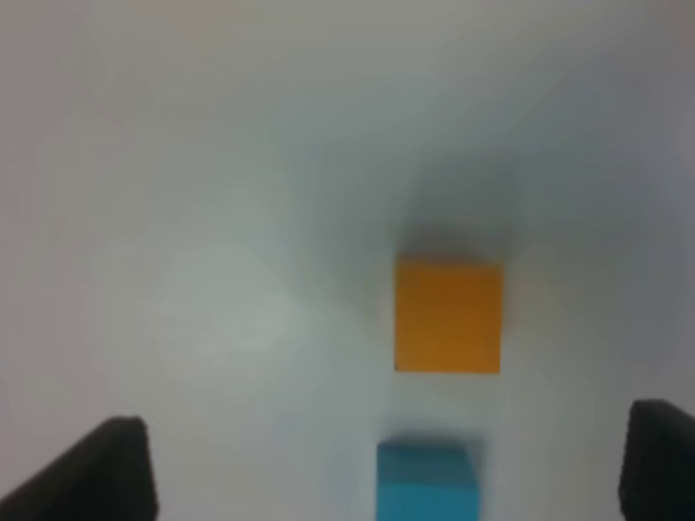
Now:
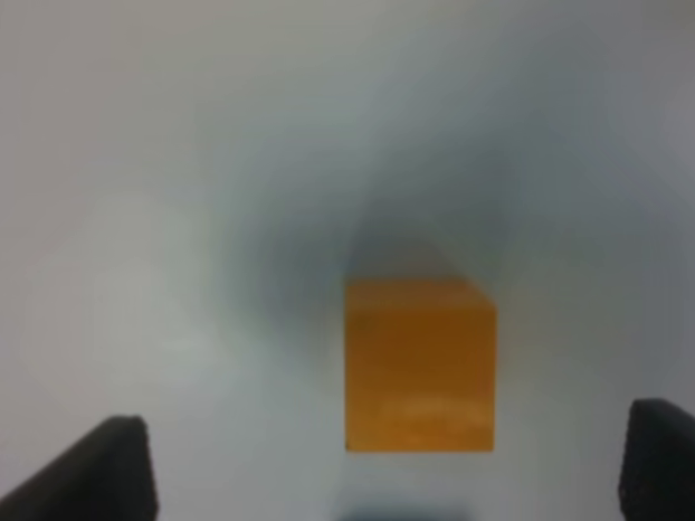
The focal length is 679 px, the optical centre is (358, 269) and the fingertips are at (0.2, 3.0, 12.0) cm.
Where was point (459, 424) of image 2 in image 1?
[475, 352]
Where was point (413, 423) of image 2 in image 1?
[443, 350]
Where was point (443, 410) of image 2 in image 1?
[463, 343]
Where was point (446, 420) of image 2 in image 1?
[466, 351]
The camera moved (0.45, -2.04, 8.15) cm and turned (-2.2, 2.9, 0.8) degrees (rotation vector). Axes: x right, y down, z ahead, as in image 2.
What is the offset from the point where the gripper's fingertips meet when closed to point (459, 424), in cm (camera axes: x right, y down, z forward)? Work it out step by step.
In image 1: (475, 352)
Lens distortion: small
Corrected for the turn = (475, 352) rotated by (2.2, -2.9, -0.8) degrees = (440, 324)
Disparity in y = 324 - 424 = -100 px
Pixels from centre = 324 - 269 = 55 px
Depth = (focal length × move down - pixels from centre × move ahead) / disparity = (679 × (-2.04) - 55 × 8.15) / (-100) = (-1385.16 - 448.25) / (-100) = -1833.41 / (-100) = 18.3 cm
Right of the camera = (x - centre x) × depth / focal length = (459 - 358) × 18.3 / 679 = 2.7 cm
Down from the camera = (y - centre y) × depth / focal length = (424 - 269) × 18.3 / 679 = 4.2 cm
Offset = (right, down, depth) - fingertips = (2.7, 4.2, 18.3) - (0.2, 3.0, 12.0) = (2.5, 1.2, 6.3) cm
Would closing now pinch that exact spot? no
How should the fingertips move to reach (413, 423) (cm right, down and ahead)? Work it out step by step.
In image 1: (443, 350)
Lens distortion: small
Corrected for the turn = (443, 350) rotated by (2.2, -2.9, -0.8) degrees = (409, 322)
Disparity in y = 322 - 423 = -101 px
Pixels from centre = 322 - 269 = 53 px
Depth = (focal length × move down - pixels from centre × move ahead) / disparity = (679 × (-2.04) - 53 × 8.15) / (-101) = (-1385.16 - 431.95) / (-101) = -1817.11 / (-101) = 18.0 cm
Right of the camera = (x - centre x) × depth / focal length = (413 - 358) × 18.0 / 679 = 1.5 cm
Down from the camera = (y - centre y) × depth / focal length = (423 - 269) × 18.0 / 679 = 4.1 cm
Offset = (right, down, depth) - fingertips = (1.5, 4.1, 18.0) - (0.2, 3.0, 12.0) = (1.3, 1.1, 6.0) cm
Would closing now pinch that exact spot? no
